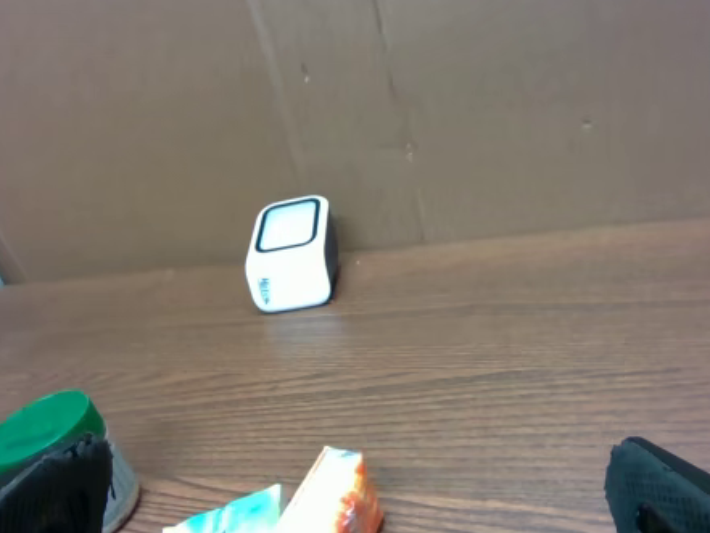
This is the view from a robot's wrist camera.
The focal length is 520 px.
Prompt: Tell me the distance from the camera to the spot at pixel <380, 284>.
Options: 0.592 m | 0.304 m
Response: 0.592 m

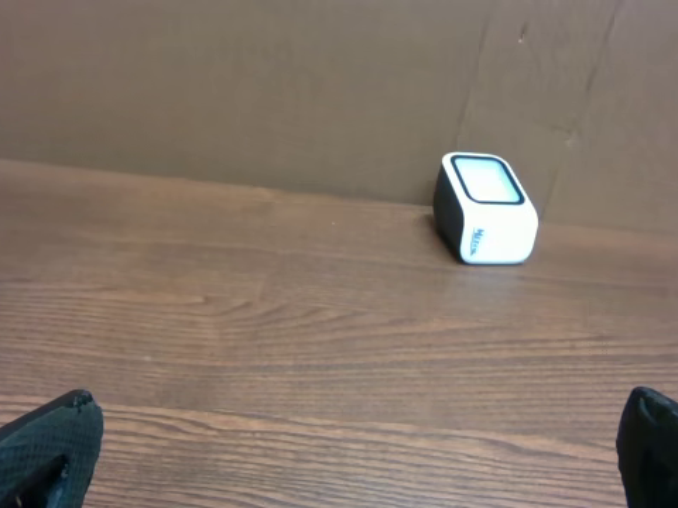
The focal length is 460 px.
Prompt: Tell me the distance from the camera to the spot at pixel <2, 43>.
Options: 0.573 m | 0.280 m
Response: 0.573 m

